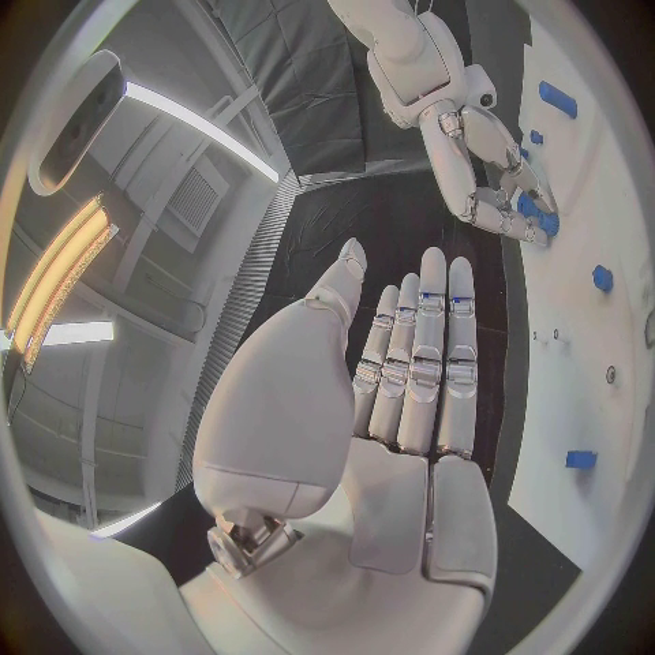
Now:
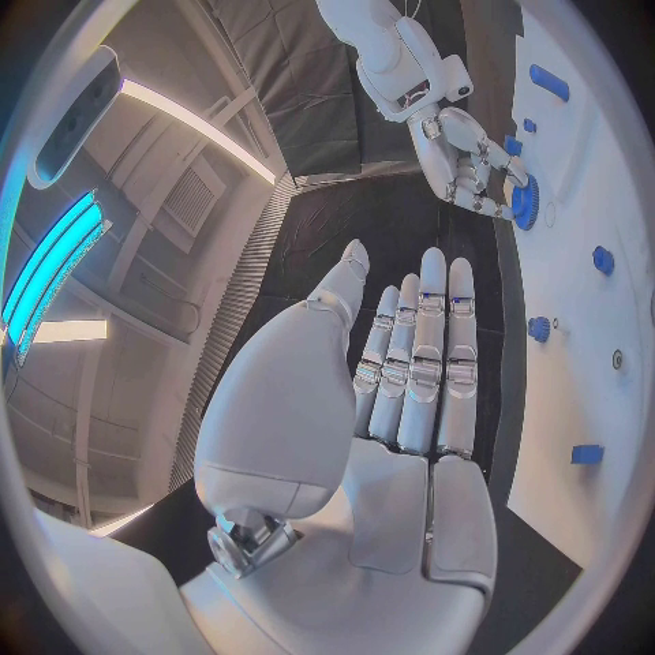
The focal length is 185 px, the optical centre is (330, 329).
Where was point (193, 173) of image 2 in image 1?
[196, 173]
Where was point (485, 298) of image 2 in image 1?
[486, 298]
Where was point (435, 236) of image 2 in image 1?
[436, 236]
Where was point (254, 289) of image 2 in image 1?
[259, 288]
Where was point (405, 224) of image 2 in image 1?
[410, 224]
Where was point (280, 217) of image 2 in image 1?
[284, 216]
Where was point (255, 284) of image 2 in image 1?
[261, 283]
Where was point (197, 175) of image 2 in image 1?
[200, 175]
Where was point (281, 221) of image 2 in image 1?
[286, 220]
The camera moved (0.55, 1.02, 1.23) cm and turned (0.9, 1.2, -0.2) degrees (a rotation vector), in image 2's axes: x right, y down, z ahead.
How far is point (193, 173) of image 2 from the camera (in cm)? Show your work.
Same point in image 1: (196, 173)
Lens distortion: too large to triangulate
Estimated depth: about 134.4 cm
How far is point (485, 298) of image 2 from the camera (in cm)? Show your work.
Same point in image 1: (486, 298)
Lens distortion: too large to triangulate
Estimated depth: about 56.9 cm
